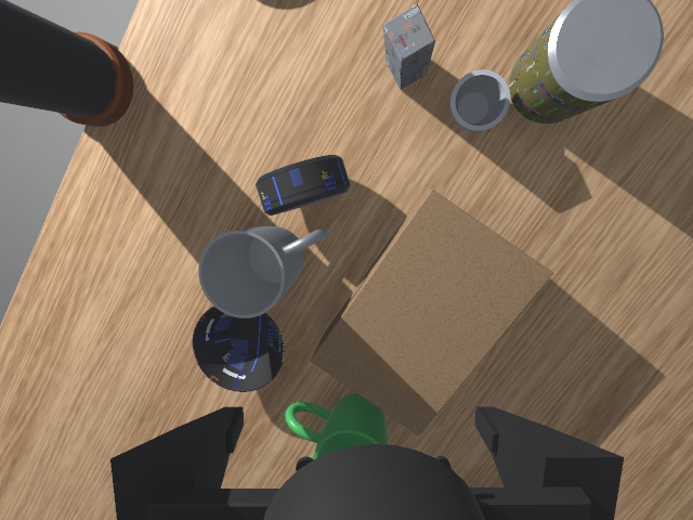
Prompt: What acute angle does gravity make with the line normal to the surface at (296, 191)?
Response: about 2°

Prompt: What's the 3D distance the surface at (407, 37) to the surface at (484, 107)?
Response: about 0.12 meters

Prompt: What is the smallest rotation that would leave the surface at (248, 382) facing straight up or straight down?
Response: about 63°

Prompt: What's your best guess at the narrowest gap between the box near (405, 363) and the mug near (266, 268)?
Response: about 0.05 meters

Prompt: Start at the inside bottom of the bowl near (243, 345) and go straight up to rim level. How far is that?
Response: about 0.04 meters

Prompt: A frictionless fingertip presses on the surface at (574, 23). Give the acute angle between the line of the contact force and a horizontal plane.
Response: about 90°

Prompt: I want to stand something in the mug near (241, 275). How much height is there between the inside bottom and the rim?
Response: about 0.10 meters

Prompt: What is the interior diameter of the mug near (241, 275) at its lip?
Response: about 0.07 meters

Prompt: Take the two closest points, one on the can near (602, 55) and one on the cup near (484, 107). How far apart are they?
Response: about 0.01 meters

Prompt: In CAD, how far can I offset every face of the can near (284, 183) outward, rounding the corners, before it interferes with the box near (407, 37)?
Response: about 0.09 meters

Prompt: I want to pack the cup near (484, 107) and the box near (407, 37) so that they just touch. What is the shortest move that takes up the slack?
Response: about 0.03 meters

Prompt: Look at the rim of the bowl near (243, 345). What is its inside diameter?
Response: about 0.10 meters

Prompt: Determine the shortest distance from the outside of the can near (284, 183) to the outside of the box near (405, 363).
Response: about 0.06 meters

